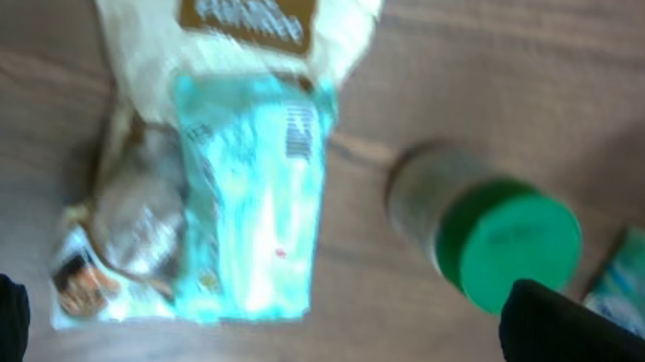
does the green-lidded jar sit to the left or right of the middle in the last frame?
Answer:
Right
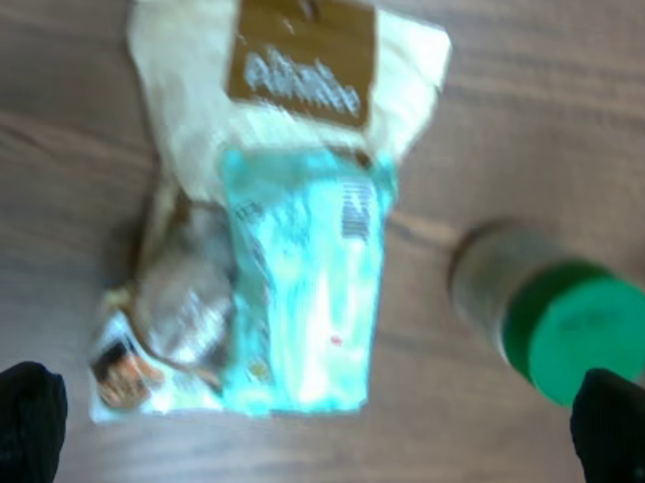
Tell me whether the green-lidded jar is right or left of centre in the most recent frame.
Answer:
Right
